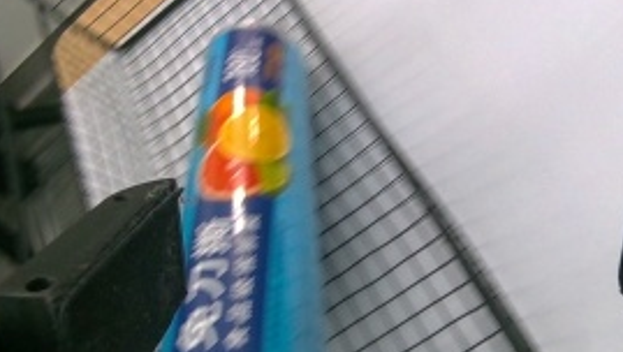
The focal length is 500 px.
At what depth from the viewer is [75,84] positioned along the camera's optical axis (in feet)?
1.329

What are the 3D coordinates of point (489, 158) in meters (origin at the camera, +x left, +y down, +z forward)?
(-0.089, -0.009, 0.243)

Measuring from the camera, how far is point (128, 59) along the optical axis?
38.8cm

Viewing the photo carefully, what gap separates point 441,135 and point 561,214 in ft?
0.232

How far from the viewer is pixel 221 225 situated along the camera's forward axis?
0.187 meters

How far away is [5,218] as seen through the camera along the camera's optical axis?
1.174 metres

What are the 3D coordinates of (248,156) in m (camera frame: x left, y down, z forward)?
(0.025, -0.008, 0.203)

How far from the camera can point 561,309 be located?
0.210 metres

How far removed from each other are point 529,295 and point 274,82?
15.0 cm

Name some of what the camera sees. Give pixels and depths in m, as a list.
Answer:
- long blue box [246, 242]: 0.184 m

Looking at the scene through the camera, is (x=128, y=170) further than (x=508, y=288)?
Yes

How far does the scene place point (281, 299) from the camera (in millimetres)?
176

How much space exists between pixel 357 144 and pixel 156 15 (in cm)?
20.9

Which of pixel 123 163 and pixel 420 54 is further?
pixel 123 163

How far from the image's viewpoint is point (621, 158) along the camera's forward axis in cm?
21.5

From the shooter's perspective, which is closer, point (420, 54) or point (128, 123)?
point (420, 54)

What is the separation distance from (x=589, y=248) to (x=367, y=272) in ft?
0.342

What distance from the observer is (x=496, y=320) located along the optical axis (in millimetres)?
221
